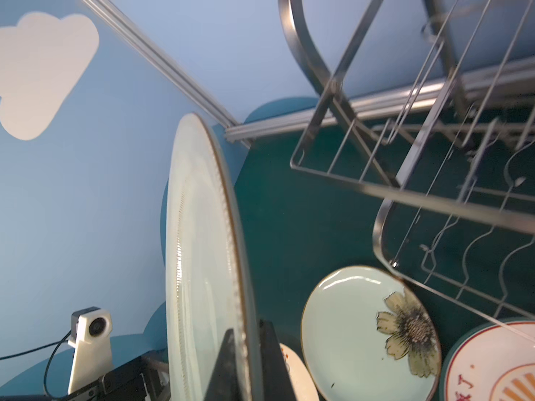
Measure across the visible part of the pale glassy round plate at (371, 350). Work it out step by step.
Physical span ≈ 19.4 cm
Opposite edges: (311, 376), (428, 317)
Span in pixels = √((428 - 311)² + (376 - 317)²) = 131 px
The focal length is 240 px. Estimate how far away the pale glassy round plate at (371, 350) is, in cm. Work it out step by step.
Distance from the camera = focal length · physical span / span in pixels = 240 · 19.4 / 131 = 35.5 cm
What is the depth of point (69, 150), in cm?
60.3
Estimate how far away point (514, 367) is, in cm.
27.1
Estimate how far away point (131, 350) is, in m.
0.72
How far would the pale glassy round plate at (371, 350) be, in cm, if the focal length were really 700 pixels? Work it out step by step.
Distance from the camera = focal length · physical span / span in pixels = 700 · 19.4 / 131 = 103.7 cm
